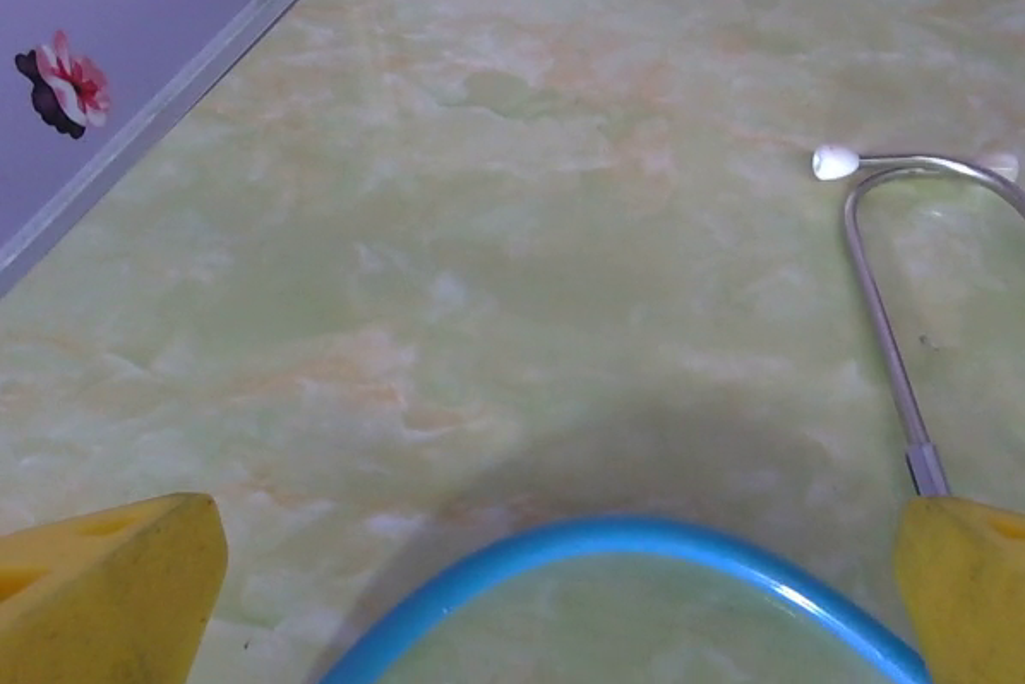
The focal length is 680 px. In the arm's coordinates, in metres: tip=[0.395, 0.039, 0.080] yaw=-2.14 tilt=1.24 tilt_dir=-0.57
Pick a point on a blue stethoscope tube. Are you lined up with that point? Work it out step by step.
Blue stethoscope tube: pixel (633, 537)
Going straight down, the gripper lands at: (559, 616)
Error right in the image ≈ 0.016 m
Error up in the image ≈ 0.014 m
Image right, in the arm's axes = (cos(yaw), sin(yaw)) = (cos(-2.14), sin(-2.14)) = (-0.539, -0.842)
Image up, in the arm's axes = (-sin(yaw), cos(yaw)) = (0.842, -0.539)
Move = error right × image right + error up × image up = 0.016 × (-0.539, -0.842) + 0.014 × (0.842, -0.539) = (0.003, -0.021) m
Goal = tip + move = (0.395, 0.039) + (0.003, -0.021) = (0.398, 0.018) m
Length of the move = √(0.003² + (-0.021)²) = 0.021 m
Lined up (within 0.02 m)? 0.021 ≥ 0.02, so no
